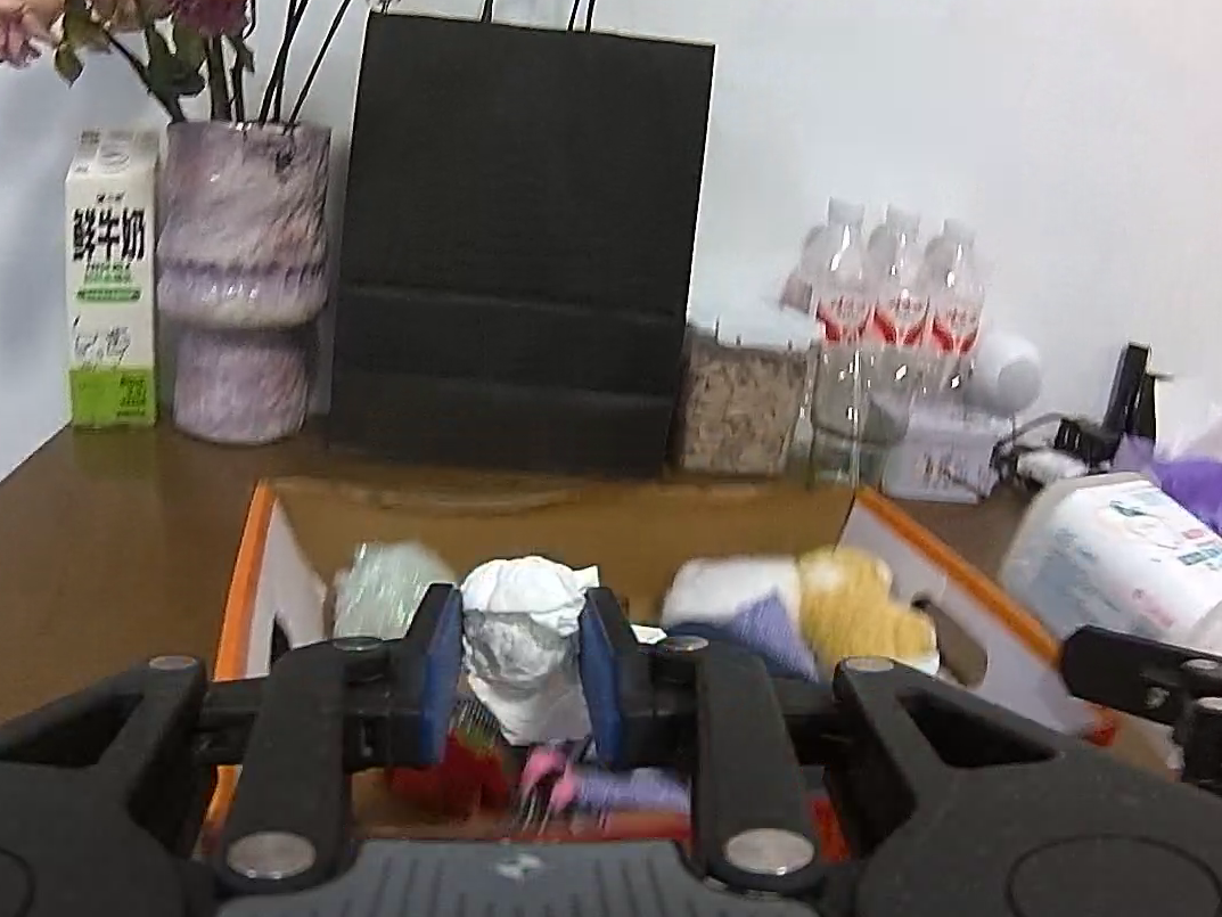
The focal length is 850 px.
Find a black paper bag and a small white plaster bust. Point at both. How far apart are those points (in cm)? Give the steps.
Black paper bag: pixel (519, 251), depth ≈ 61.0 cm
Small white plaster bust: pixel (527, 644), depth ≈ 13.7 cm
Difference in the image plane ≈ 14.6 cm
Depth difference = 61.0 - 13.7 = 47.3 cm
Total distance = √(difference in the image plane² + depth difference²) = √(14.6² + 47.3²) = 49.5 cm
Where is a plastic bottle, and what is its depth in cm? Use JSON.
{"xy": [1146, 575], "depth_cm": 17.2}
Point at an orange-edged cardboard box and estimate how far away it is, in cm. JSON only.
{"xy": [257, 558], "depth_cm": 33.3}
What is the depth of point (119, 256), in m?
0.603
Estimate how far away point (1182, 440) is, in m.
0.573
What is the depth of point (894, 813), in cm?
6.9
